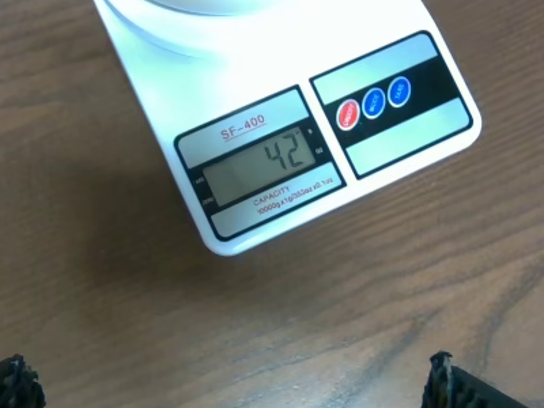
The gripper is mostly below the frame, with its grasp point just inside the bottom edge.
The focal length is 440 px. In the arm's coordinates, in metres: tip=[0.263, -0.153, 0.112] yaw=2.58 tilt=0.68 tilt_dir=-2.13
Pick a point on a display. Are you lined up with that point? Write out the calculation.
Display: at (278, 158)
Where the gripper would land if it went straight down: (231, 360)
Offset right in the image ~ 0.021 m
Offset up in the image ~ 0.095 m
Image right, in the arm's axes = (cos(yaw), sin(yaw)) = (cos(2.58), sin(2.58)) = (-0.846, 0.533)
Image up, in the arm's axes = (-sin(yaw), cos(yaw)) = (-0.533, -0.846)
Move = offset right * image right + offset up * image up = 0.021 * (-0.846, 0.533) + 0.095 * (-0.533, -0.846) = (-0.068, -0.069) m
Target = tip + move = (0.263, -0.153) + (-0.068, -0.069) = (0.195, -0.222) m
Length of the move = sqrt((-0.068)**2 + (-0.069)**2) = 0.097 m
Lined up (within 0.02 m)? 0.097 >= 0.02, so no
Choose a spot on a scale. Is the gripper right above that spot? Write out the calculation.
Scale: at (302, 91)
Where the gripper would land if it went straight down: (231, 360)
Offset right in the image ~ 0.033 m
Offset up in the image ~ 0.127 m
Image right, in the arm's axes = (cos(yaw), sin(yaw)) = (cos(2.58), sin(2.58)) = (-0.846, 0.533)
Image up, in the arm's axes = (-sin(yaw), cos(yaw)) = (-0.533, -0.846)
Move = offset right * image right + offset up * image up = 0.033 * (-0.846, 0.533) + 0.127 * (-0.533, -0.846) = (-0.096, -0.090) m
Target = tip + move = (0.263, -0.153) + (-0.096, -0.090) = (0.167, -0.243) m
Length of the move = sqrt((-0.096)**2 + (-0.090)**2) = 0.132 m
Lined up (within 0.02 m)? 0.132 >= 0.02, so no
